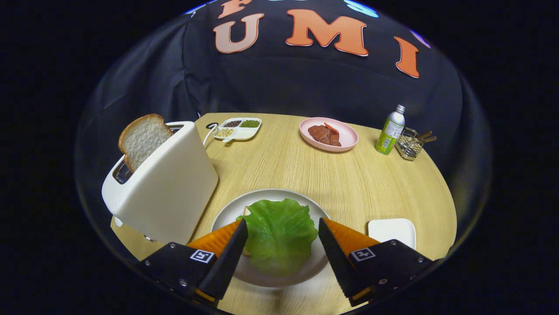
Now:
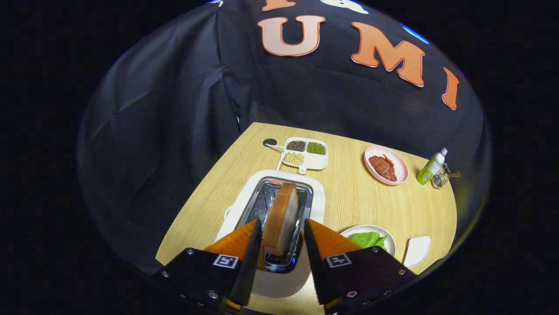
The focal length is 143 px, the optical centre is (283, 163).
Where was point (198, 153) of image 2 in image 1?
hidden
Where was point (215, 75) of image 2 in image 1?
[179, 77]
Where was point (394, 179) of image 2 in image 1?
[336, 145]
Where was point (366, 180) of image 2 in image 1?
[299, 148]
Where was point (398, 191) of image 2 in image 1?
[346, 159]
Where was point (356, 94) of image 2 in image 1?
[297, 74]
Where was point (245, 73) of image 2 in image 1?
[203, 72]
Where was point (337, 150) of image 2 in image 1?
[274, 125]
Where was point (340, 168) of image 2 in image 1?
[271, 138]
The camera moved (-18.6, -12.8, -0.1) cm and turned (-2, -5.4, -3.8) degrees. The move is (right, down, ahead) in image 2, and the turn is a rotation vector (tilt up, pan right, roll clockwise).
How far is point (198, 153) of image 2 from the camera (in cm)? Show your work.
Match in image 1: hidden, so can't triangulate
Depth ≈ 74.7 cm
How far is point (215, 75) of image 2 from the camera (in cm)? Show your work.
Match in image 1: (179, 77)
Lens distortion: too large to triangulate
Depth ≈ 58.3 cm
